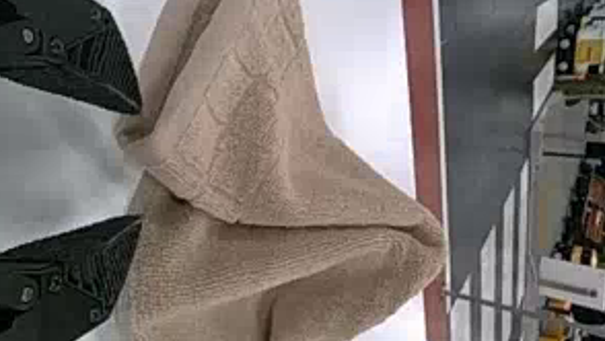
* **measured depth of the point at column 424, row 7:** 2.6 metres
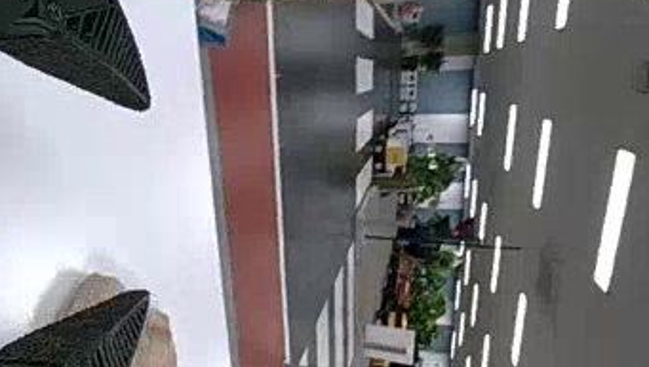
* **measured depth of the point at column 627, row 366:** 3.3 metres
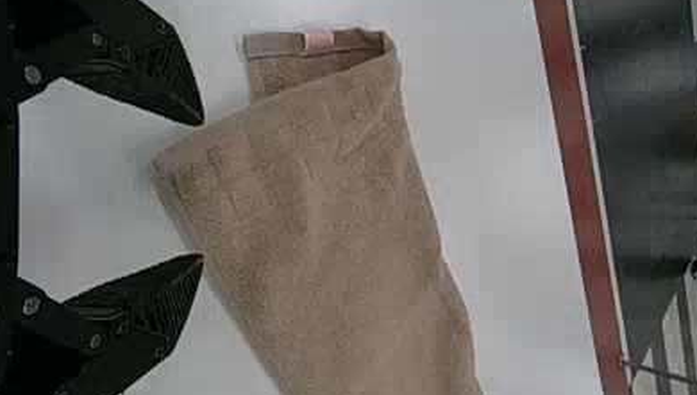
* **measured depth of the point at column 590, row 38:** 2.8 metres
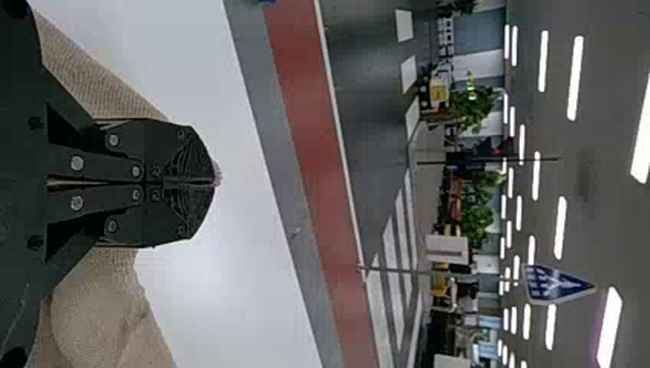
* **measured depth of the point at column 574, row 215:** 5.3 metres
